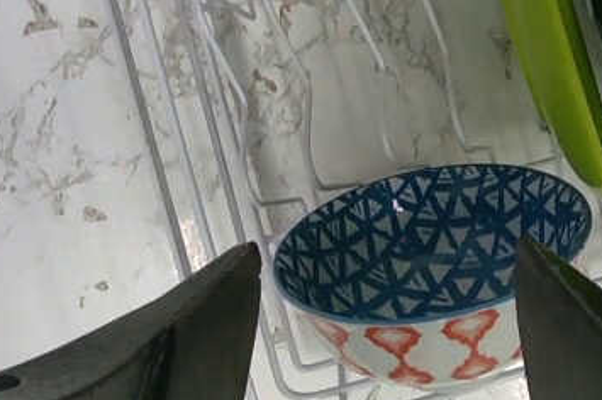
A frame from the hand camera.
Query: For a two-finger grasp, how wide is the small bowl? Report lengths in inches. Just the number.
Result: 4.1
Query: Give me the depth of the small bowl. Report lengths in inches. Just the number.
Result: 10.6
